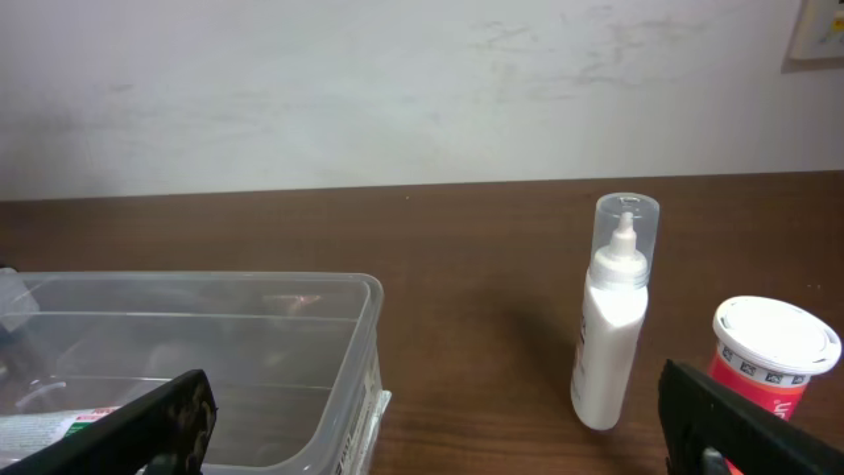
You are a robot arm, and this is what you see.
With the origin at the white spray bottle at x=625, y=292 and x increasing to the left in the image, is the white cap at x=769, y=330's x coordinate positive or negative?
negative
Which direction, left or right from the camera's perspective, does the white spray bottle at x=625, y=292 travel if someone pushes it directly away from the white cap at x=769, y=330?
left
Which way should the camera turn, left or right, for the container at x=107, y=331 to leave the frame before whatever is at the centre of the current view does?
right
